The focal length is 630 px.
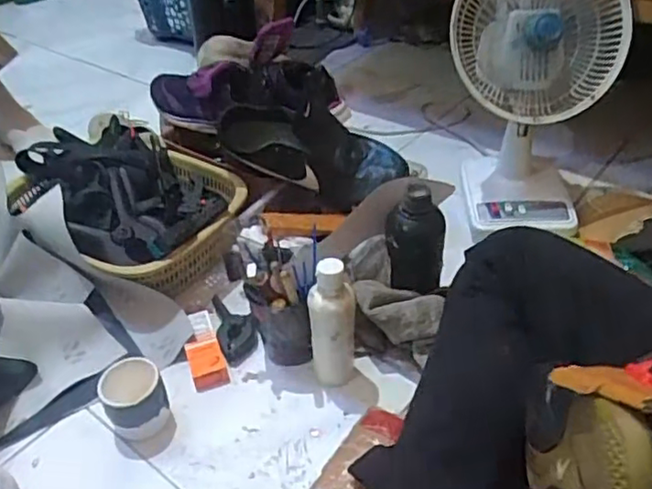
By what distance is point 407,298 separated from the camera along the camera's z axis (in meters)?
0.71

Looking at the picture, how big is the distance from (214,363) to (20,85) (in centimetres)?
89.9

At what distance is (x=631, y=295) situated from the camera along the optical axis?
565mm

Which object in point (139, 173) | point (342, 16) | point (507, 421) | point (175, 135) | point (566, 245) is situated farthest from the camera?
point (342, 16)

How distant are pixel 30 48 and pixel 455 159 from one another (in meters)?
1.05

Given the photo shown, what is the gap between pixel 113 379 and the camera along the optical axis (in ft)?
2.14

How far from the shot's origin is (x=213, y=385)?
2.349 feet

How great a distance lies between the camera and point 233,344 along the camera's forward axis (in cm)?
74.0

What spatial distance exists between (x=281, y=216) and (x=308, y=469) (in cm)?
31.2

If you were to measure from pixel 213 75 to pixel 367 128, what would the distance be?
1.104 ft

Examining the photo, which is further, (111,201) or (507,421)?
(111,201)

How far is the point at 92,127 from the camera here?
105.0cm

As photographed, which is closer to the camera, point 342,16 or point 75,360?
point 75,360

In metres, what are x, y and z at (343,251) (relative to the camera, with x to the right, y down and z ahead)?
(0.021, 0.008, 0.752)

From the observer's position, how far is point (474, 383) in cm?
54.9

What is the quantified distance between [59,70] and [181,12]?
0.30 meters

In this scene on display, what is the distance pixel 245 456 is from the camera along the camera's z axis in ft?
2.13

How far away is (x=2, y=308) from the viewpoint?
0.74m

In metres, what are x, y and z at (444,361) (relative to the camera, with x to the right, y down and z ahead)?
(0.107, 0.105, 0.572)

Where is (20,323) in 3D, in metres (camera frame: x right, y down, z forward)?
(-0.368, 0.096, 0.741)

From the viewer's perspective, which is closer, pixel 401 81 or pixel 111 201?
pixel 111 201

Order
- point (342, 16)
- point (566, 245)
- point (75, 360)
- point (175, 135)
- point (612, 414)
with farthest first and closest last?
point (342, 16), point (175, 135), point (75, 360), point (566, 245), point (612, 414)

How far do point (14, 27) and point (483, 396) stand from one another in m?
1.49
